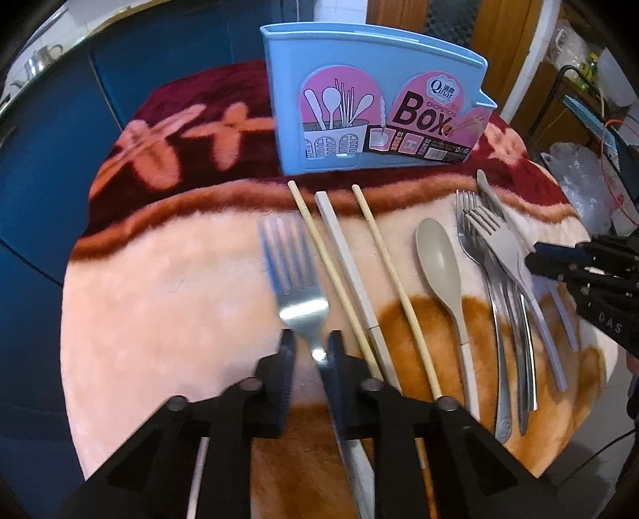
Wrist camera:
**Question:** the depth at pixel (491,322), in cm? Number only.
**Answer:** 12.8

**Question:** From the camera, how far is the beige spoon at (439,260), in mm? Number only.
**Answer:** 136

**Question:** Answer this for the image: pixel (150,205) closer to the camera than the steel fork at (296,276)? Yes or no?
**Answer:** No.

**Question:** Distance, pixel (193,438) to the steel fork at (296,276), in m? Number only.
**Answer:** 0.097

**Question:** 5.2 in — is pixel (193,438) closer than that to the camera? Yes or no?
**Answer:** Yes.

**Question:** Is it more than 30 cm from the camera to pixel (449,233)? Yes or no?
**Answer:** No.

